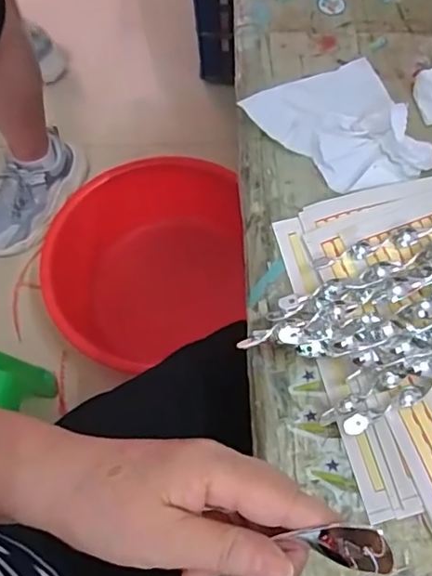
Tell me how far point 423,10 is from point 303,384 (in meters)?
0.381

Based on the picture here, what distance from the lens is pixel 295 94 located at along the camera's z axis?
0.467m

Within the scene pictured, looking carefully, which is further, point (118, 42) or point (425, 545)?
point (118, 42)

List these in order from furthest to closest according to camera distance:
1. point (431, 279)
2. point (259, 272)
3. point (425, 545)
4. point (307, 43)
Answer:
point (307, 43) > point (259, 272) > point (431, 279) > point (425, 545)

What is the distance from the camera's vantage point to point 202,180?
1.105 metres

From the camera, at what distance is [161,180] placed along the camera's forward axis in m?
1.108

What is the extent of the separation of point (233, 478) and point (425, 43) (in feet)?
1.444

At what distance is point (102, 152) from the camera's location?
1.338 m

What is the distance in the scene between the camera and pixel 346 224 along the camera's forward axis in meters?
0.407

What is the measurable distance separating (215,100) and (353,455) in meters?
1.284

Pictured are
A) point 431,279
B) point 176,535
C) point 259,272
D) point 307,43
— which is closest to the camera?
point 176,535

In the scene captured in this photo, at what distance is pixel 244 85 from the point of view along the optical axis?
0.478 m

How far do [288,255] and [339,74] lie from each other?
0.184m

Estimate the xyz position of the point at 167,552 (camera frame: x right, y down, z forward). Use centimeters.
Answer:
(-2.0, 11.1, 23.4)

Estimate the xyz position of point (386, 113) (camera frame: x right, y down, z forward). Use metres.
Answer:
(0.135, -0.138, 0.431)

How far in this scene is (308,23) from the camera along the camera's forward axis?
51.0cm

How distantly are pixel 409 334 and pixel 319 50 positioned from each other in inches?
11.45

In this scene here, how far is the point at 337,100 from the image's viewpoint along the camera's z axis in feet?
1.515

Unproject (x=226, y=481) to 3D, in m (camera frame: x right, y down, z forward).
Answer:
(0.005, 0.084, 0.240)

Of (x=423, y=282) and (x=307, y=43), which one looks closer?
(x=423, y=282)

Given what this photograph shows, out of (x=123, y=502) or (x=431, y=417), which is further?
(x=431, y=417)

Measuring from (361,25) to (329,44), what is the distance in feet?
0.136

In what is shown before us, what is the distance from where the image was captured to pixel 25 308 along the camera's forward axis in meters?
1.168
